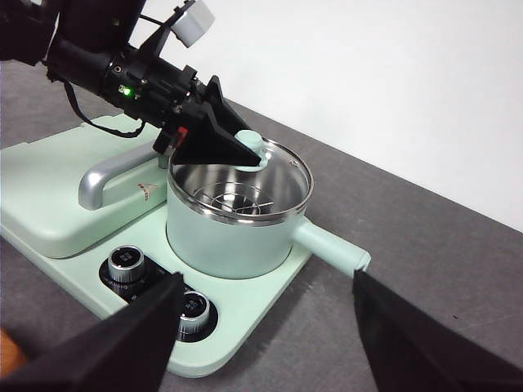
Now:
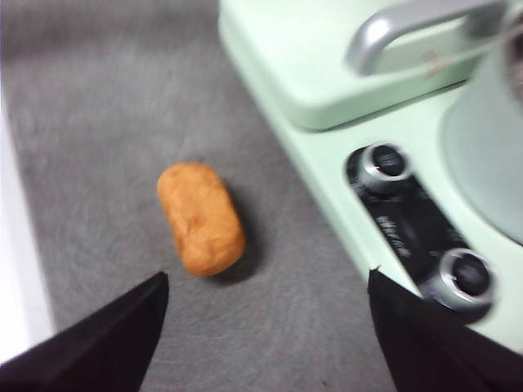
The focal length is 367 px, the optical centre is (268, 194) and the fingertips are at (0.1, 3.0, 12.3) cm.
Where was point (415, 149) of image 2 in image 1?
[149, 246]
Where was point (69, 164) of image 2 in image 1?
out of view
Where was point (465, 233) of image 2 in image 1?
[193, 283]
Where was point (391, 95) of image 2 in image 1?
[123, 215]
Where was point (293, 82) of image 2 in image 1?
[43, 224]
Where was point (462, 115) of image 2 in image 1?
[171, 217]
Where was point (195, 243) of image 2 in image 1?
out of view
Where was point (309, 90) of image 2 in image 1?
[56, 226]
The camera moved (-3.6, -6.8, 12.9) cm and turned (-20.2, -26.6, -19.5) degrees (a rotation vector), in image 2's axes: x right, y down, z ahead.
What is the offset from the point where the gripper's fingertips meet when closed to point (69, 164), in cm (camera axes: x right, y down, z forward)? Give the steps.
In image 1: out of view, so can't triangulate
Estimated depth ≈ 31.7 cm
Right of the camera ≈ -17.0 cm
Down from the camera ≈ -2.6 cm
Offset = (right, down, depth) - fingertips = (-17.0, -2.6, 31.7) - (0.1, 3.0, 12.3) = (-17.1, -5.6, 19.4) cm
Between the fingers? no
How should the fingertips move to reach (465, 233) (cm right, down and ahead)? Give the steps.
In image 1: (193, 283)
Lens distortion: small
Without the rotation = (193, 283) rotated by (20.2, 26.6, 19.5) degrees = (362, 152)
Disparity in x = 362 - 465 = -103 px
Pixels from centre = 362 - 268 = 94 px
Depth = (focal length * move right - pixels from centre * move ahead) / disparity = (367 * (-3.6) - 94 * 12.9) / (-103) = (-1321.2 - 1212.6) / (-103) = -2533.8 / (-103) = 24.6 cm
Right of the camera = (x - centre x) * depth / focal length = (465 - 268) * 24.6 / 367 = 13.2 cm
Down from the camera = (y - centre y) * depth / focal length = (233 - 194) * 24.6 / 367 = 2.6 cm
Offset = (right, down, depth) - fingertips = (13.2, 2.6, 24.6) - (0.1, 3.0, 12.3) = (13.1, -0.4, 12.3) cm
Between the fingers? no
